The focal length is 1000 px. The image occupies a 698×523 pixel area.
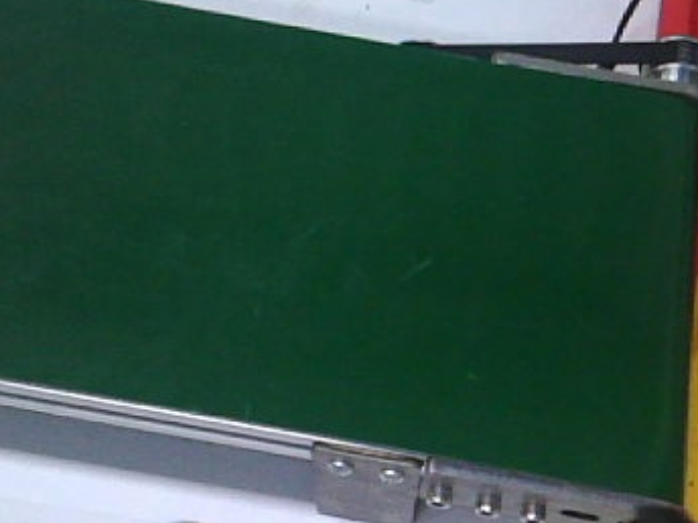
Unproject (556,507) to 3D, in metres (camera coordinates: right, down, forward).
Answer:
(0.062, 0.073, 0.290)

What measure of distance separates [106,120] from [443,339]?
0.443ft

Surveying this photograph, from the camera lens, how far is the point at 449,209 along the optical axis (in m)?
0.328

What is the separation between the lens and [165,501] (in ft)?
1.157

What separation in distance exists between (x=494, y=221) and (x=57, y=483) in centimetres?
17.7

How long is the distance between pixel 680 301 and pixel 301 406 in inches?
4.92

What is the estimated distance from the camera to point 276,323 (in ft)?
1.012

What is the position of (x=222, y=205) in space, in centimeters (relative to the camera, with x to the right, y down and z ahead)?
(-4.1, -1.8, 32.8)

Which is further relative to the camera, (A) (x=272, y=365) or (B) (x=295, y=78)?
(B) (x=295, y=78)

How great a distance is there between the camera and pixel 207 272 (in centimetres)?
31.6

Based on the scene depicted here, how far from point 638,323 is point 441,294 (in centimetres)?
6.3

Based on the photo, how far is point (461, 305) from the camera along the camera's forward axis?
312 mm

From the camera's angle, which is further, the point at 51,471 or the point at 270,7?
the point at 270,7

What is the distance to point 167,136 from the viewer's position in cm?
34.0

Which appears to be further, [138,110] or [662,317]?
[138,110]

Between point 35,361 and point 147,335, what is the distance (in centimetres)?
3.3

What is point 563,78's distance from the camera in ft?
1.158

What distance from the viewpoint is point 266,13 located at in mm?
457

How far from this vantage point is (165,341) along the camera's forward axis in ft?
1.000

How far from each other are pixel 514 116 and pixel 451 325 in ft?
0.273

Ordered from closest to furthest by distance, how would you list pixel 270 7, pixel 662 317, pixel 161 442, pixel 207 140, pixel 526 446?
pixel 526 446, pixel 662 317, pixel 207 140, pixel 161 442, pixel 270 7

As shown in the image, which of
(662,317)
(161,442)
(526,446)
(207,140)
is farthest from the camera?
(161,442)

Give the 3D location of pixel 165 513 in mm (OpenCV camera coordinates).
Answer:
(-64, 88, 351)
